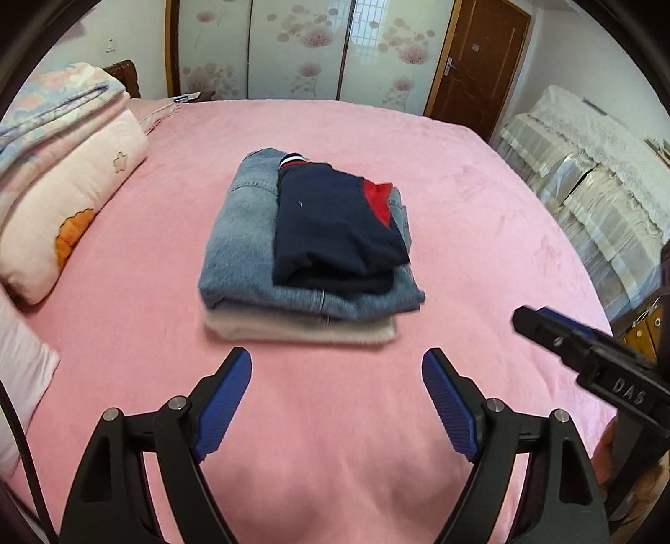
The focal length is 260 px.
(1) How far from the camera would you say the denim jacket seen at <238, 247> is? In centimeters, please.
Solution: 27.9 cm
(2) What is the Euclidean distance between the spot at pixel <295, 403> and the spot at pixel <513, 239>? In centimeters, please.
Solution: 65.0 cm
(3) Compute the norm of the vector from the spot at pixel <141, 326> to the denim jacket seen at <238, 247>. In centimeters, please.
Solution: 22.2 cm
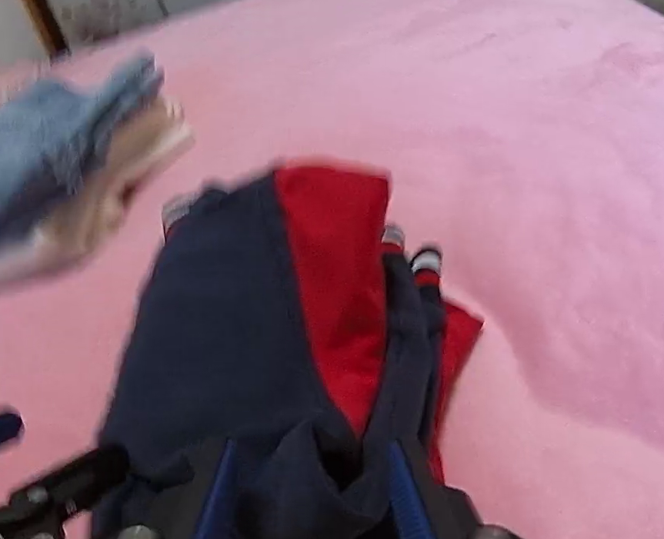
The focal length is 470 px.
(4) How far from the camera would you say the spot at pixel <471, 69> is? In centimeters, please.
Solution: 47.2 cm
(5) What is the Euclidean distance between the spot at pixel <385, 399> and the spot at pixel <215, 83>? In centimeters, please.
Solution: 60.7 cm
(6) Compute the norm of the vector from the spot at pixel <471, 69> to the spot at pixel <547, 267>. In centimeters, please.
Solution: 31.3 cm
